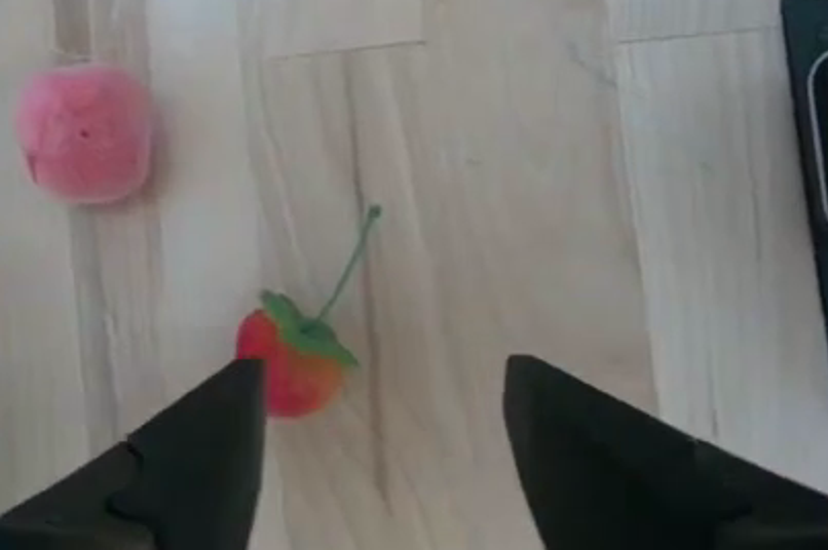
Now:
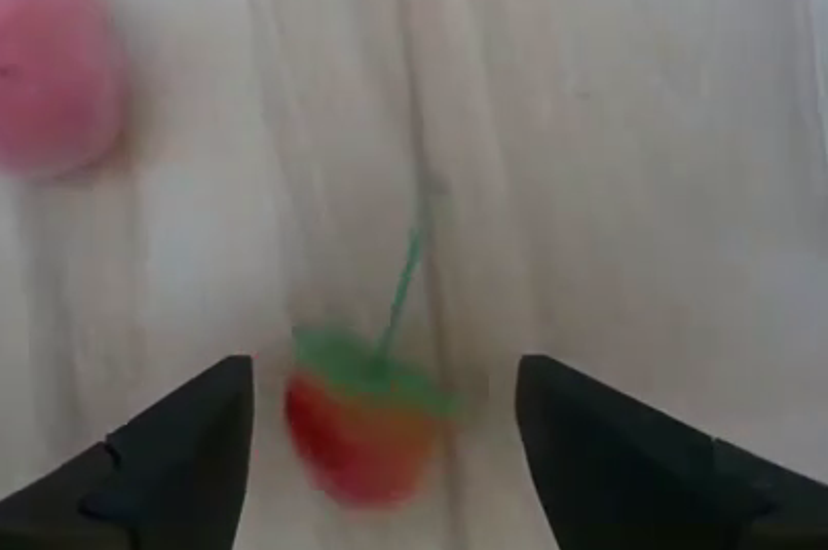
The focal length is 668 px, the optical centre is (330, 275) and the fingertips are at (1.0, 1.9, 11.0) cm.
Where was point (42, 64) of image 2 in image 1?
[108, 130]
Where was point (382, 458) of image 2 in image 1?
[312, 386]
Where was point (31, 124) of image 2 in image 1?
[100, 168]
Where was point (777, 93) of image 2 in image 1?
[597, 164]
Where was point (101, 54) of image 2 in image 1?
[143, 123]
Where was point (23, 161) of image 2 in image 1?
[92, 192]
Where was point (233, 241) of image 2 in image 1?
[224, 249]
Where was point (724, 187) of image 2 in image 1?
[562, 225]
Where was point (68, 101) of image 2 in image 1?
[122, 153]
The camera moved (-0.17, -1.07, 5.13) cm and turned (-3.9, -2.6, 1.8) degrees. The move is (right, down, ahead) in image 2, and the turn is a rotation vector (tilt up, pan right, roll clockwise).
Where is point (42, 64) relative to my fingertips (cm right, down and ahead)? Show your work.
Match in image 1: (108, 130)
Lens distortion: small
With the camera's turn undone = (108, 130) rotated by (3.9, 2.6, -1.8) degrees = (133, 91)
Disparity in x = 133 − 42 = 91 px
Pixels from centre = 133 − 330 = -197 px
Depth = (focal length × move right − pixels from centre × move ahead) ÷ disparity = (668 × (-0.17) − (-197) × 5.13) ÷ 91 = (-113.56 − (-1010.61)) ÷ 91 = 897.05 ÷ 91 = 9.9 cm
Right of the camera = (x − centre x) × depth ÷ focal length = (42 − 330) × 9.9 ÷ 668 = -4.3 cm
Down from the camera = (y − centre y) × depth ÷ focal length = (64 − 275) × 9.9 ÷ 668 = -3.1 cm
From the fingertips = (right, down, depth) − fingertips = (-4.3, -3.1, 9.9) − (1.0, 1.9, 11.0) = (-5.3, -5.0, -1.1) cm
Would the fingertips close on that exact spot? no
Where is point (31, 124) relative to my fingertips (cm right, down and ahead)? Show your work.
Match in image 1: (100, 168)
Lens distortion: small
With the camera's turn undone = (100, 168) rotated by (3.9, 2.6, -1.8) degrees = (127, 130)
Disparity in x = 127 − 31 = 96 px
Pixels from centre = 127 − 330 = -203 px
Depth = (focal length × move right − pixels from centre × move ahead) ÷ disparity = (668 × (-0.17) − (-203) × 5.13) ÷ 96 = (-113.56 − (-1041.39)) ÷ 96 = 927.83 ÷ 96 = 9.7 cm
Right of the camera = (x − centre x) × depth ÷ focal length = (31 − 330) × 9.7 ÷ 668 = -4.3 cm
Down from the camera = (y − centre y) × depth ÷ focal length = (124 − 275) × 9.7 ÷ 668 = -2.2 cm
From the fingertips = (right, down, depth) − fingertips = (-4.3, -2.2, 9.7) − (1.0, 1.9, 11.0) = (-5.3, -4.1, -1.3) cm
Would the fingertips close on that exact spot? no
